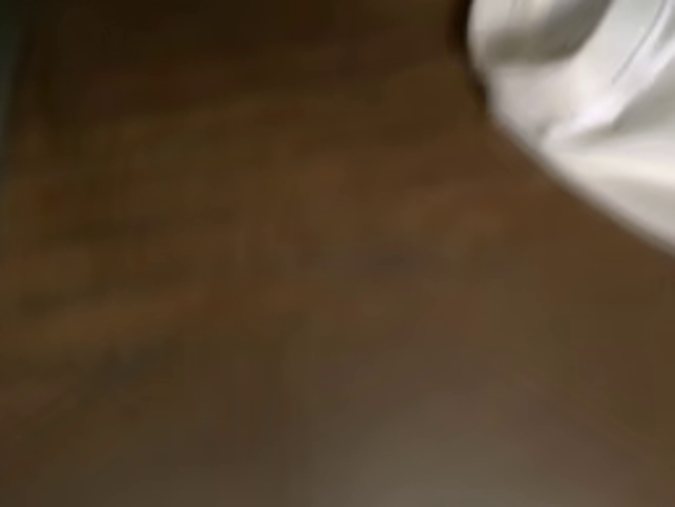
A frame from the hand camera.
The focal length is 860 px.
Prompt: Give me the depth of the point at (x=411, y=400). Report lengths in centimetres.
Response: 25.5 cm

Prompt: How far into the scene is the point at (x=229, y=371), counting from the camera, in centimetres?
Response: 25.2 cm

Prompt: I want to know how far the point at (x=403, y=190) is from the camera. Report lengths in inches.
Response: 10.2 in

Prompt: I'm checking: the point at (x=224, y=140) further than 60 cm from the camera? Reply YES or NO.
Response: NO

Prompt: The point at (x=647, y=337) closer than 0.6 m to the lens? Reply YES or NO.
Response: YES

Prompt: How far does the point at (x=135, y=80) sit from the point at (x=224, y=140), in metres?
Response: 0.028 m

